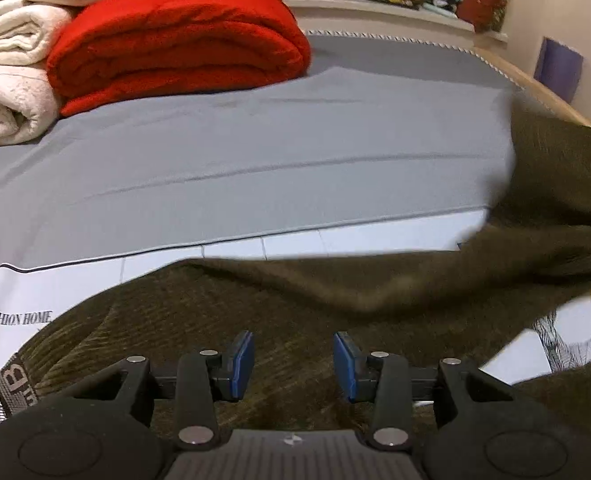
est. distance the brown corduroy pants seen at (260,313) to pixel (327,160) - 28 cm.
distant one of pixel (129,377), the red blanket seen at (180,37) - The red blanket seen at (180,37).
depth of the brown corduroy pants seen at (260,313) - 31 cm.
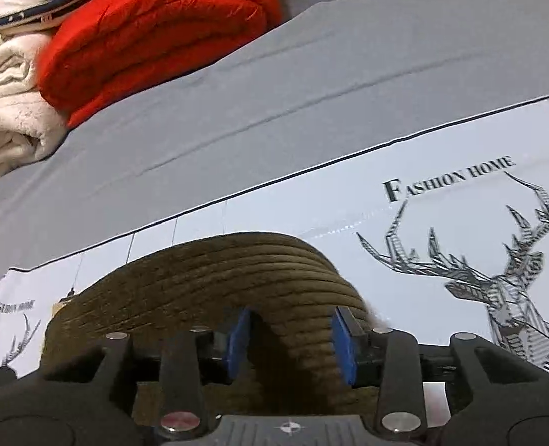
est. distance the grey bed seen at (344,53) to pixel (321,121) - 18 cm.
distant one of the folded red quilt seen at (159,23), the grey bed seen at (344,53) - The folded red quilt.
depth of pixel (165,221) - 44 cm.
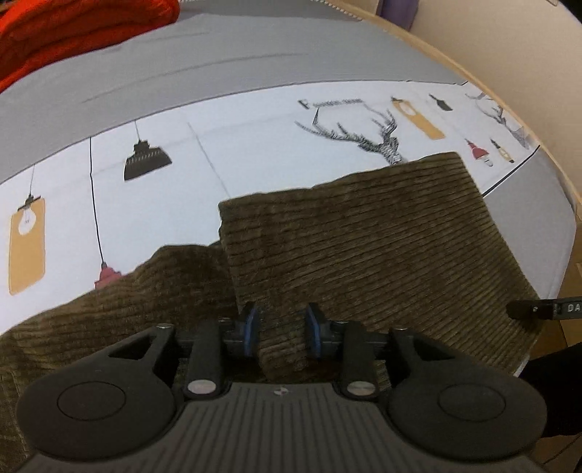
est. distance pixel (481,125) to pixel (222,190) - 68 cm.
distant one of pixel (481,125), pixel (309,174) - Pixel (481,125).
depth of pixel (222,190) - 27 cm.
